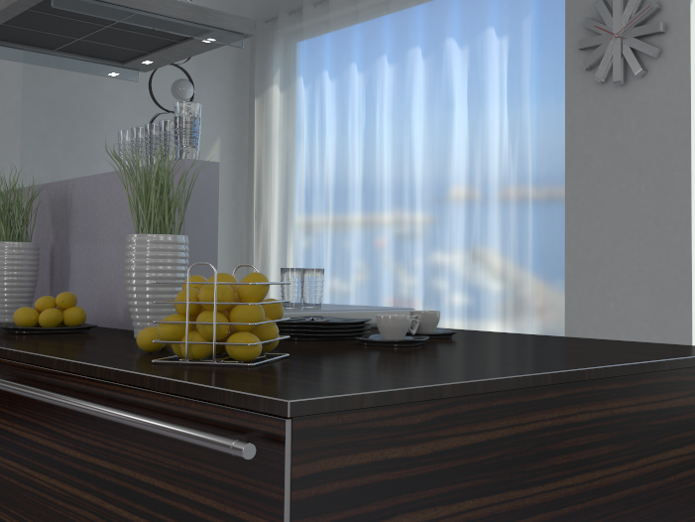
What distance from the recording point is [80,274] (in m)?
2.70

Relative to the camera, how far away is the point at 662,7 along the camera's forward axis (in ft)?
14.3

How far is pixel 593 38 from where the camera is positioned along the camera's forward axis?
460cm

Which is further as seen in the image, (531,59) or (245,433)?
(531,59)

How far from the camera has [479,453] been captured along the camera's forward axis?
1.33m

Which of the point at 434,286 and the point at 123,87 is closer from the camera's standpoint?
the point at 434,286

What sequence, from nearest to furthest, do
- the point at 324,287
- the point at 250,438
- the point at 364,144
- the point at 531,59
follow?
1. the point at 250,438
2. the point at 531,59
3. the point at 364,144
4. the point at 324,287

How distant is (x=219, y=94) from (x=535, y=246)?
132 inches

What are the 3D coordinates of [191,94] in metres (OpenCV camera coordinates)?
(-1.11, -1.19, 6.30)

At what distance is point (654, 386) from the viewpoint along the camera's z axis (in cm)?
165

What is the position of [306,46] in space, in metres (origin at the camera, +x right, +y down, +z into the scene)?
(-0.31, -1.64, 6.68)

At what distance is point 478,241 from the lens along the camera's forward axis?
5384mm

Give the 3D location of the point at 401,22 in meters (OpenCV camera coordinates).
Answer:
(0.36, -1.62, 5.92)

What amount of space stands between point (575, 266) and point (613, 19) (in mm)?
1321

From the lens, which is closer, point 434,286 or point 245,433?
point 245,433

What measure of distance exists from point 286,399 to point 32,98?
577 centimetres

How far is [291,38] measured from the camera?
22.6ft

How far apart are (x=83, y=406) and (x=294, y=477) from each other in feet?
1.58

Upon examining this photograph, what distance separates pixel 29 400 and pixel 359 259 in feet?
14.8

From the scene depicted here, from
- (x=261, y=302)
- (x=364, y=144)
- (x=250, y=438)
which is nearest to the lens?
(x=250, y=438)

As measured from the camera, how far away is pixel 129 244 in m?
2.08

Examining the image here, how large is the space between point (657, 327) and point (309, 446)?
3.60 m

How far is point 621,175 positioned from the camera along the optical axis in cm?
452
